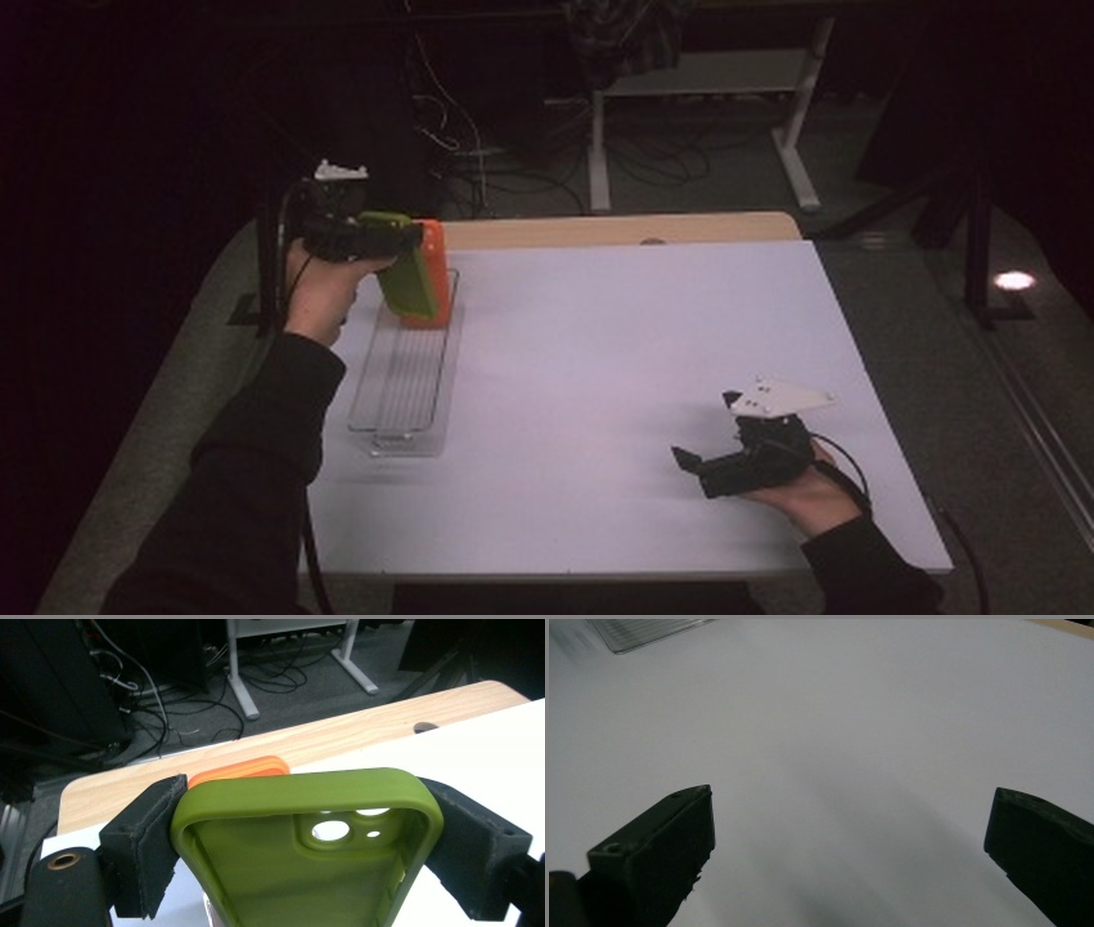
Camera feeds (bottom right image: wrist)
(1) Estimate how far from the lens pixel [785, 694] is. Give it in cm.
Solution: About 23.4 cm.
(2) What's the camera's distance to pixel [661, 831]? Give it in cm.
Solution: About 6.3 cm.
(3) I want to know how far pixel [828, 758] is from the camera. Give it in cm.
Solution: About 19.1 cm.
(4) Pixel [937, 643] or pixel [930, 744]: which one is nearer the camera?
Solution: Pixel [930, 744].
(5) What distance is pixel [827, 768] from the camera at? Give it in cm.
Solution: About 18.6 cm.
